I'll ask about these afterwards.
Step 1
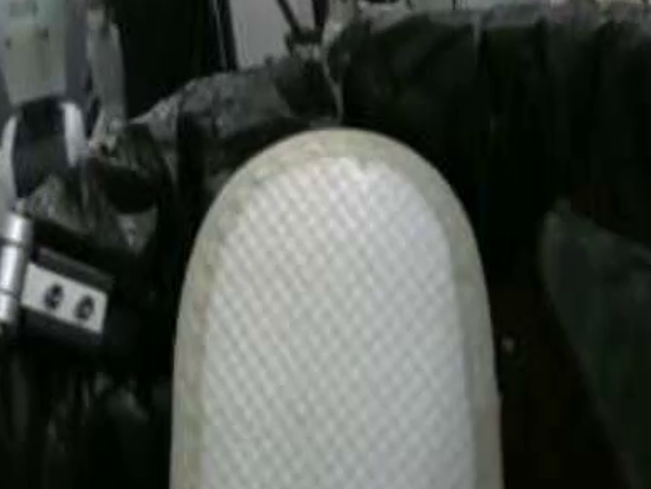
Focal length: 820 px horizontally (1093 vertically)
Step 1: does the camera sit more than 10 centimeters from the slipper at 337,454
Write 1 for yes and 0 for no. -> 1
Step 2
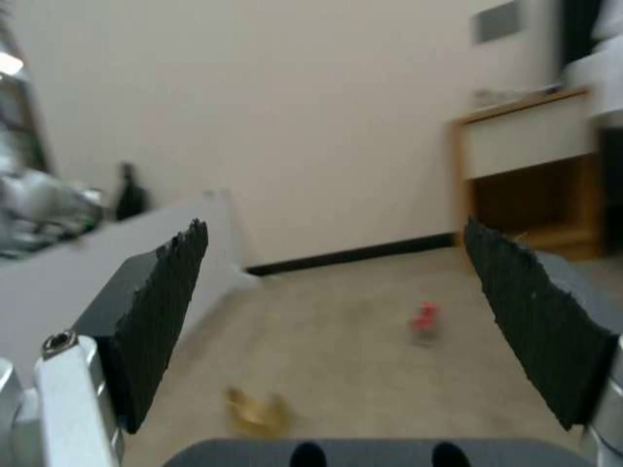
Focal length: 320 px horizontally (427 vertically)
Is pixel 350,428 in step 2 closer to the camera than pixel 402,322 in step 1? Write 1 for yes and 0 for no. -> 0
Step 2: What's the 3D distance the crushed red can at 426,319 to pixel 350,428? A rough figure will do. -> 36 centimeters
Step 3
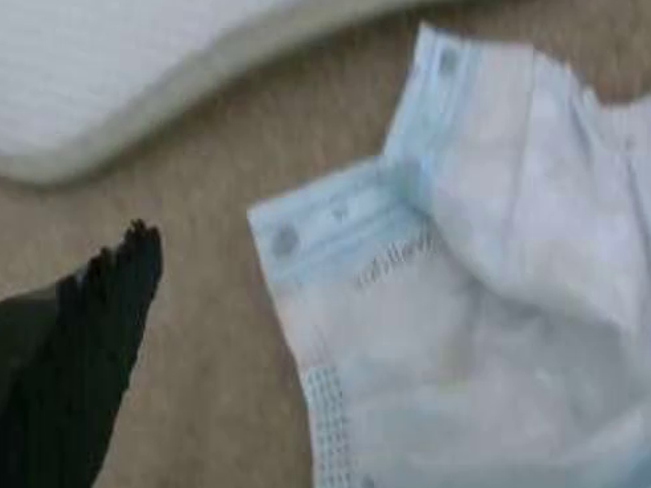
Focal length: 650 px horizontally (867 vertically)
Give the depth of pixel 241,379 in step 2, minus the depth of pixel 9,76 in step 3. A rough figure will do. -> 78 centimeters
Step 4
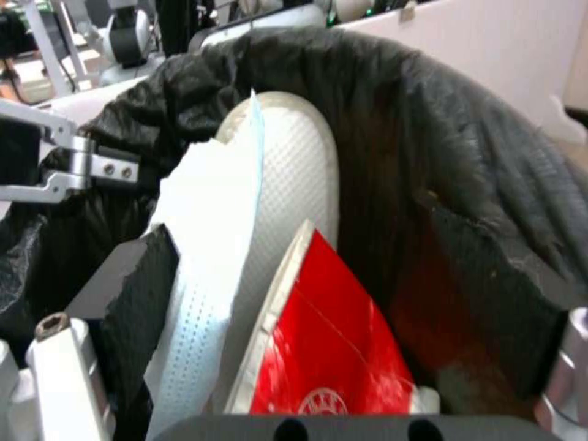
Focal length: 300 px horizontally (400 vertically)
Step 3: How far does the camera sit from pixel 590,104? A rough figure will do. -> 16 centimeters
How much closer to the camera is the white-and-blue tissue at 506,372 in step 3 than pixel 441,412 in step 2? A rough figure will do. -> 55 centimeters
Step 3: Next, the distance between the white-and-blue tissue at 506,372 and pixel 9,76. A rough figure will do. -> 15 centimeters
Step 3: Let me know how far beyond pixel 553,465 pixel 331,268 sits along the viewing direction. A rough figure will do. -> 3 centimeters
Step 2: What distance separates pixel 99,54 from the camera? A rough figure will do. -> 175 centimeters
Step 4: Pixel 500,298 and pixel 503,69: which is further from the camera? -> pixel 503,69
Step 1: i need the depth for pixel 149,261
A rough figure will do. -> 26 centimeters
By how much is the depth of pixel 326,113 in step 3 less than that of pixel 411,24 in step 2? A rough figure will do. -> 115 centimeters
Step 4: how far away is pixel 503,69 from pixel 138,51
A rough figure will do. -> 173 centimeters
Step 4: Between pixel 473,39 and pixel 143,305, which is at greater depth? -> pixel 473,39
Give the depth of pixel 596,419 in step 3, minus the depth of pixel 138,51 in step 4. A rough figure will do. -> -152 centimeters
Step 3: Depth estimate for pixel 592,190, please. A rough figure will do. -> 15 centimeters
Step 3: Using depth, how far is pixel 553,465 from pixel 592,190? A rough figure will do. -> 5 centimeters
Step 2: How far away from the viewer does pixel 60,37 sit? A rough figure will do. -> 180 centimeters
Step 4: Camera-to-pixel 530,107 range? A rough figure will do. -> 106 centimeters
